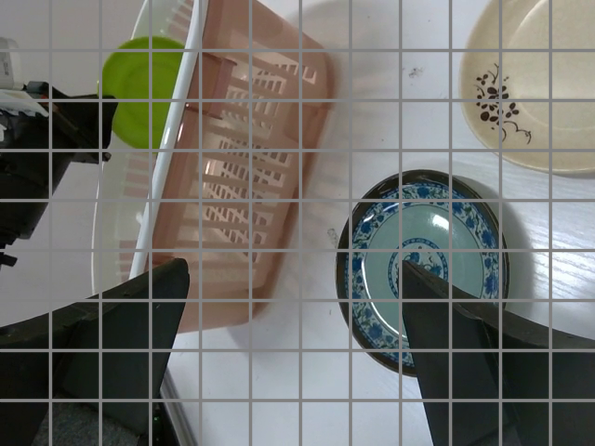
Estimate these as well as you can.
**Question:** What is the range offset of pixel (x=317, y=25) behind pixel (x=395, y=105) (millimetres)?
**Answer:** 115 mm

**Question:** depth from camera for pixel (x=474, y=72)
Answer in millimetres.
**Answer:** 253 mm

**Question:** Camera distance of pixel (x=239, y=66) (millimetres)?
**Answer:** 304 mm

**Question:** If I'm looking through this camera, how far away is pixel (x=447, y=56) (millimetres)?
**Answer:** 286 mm

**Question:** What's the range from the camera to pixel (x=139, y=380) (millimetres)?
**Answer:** 106 mm

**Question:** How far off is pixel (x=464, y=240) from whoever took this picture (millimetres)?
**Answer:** 251 mm

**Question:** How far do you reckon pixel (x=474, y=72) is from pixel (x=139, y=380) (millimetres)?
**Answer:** 268 mm

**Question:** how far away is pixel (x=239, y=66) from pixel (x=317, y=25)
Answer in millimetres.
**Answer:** 185 mm

